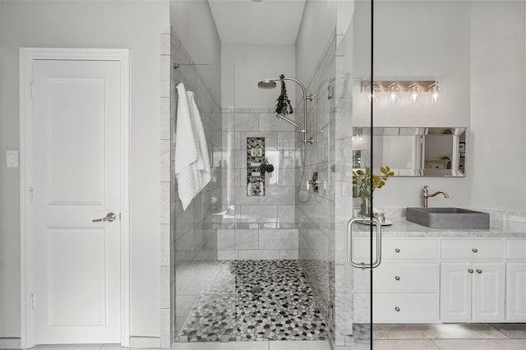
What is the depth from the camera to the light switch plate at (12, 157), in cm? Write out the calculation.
Edge pixels: (12, 150), (12, 167)
True size across the view ≈ 12.6 cm
Size in pixels = 167 - 150 = 17 px
Focal length ≈ 280 px
Depth = focal length × true size / size in pixels = 280 × 12.6 / 17 = 207.5 cm
